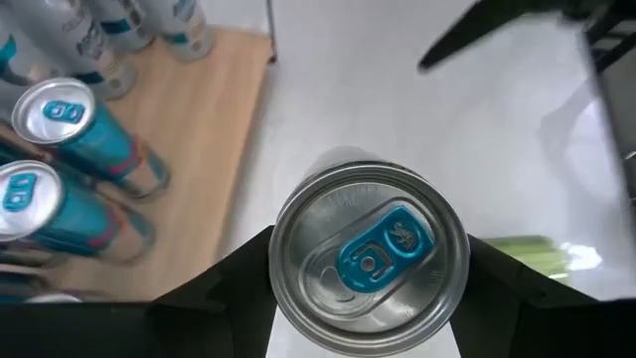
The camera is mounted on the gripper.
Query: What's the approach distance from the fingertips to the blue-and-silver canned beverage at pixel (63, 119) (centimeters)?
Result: Looks like 11.6 centimeters.
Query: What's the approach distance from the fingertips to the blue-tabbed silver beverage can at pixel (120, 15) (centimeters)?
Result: Looks like 29.0 centimeters.
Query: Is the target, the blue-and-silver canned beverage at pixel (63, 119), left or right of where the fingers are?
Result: I'd say left.
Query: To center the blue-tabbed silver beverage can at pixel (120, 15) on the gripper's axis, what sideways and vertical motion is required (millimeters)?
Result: It's 229 millimeters left and 108 millimeters up in the gripper's frame.
